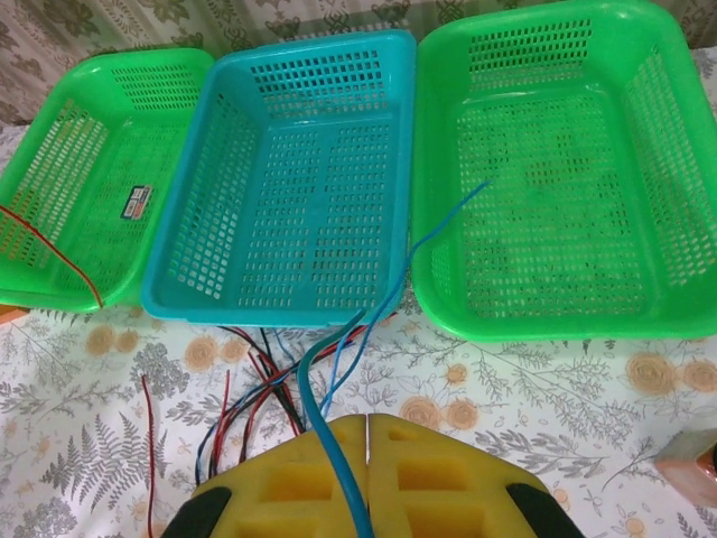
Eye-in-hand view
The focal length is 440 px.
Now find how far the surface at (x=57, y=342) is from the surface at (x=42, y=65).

16.9 inches.

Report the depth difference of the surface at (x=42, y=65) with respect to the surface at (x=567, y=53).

6.0 inches.

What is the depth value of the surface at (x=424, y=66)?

19.1 inches.

